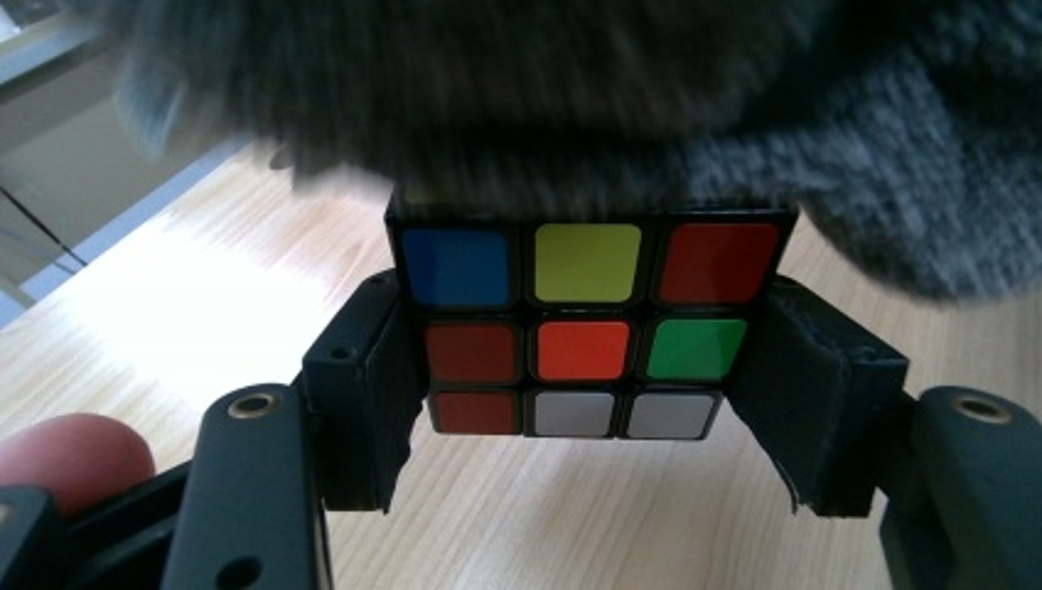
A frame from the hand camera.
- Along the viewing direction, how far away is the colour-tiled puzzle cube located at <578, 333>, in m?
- 0.094 m
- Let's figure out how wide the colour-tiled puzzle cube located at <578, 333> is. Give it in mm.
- 58 mm
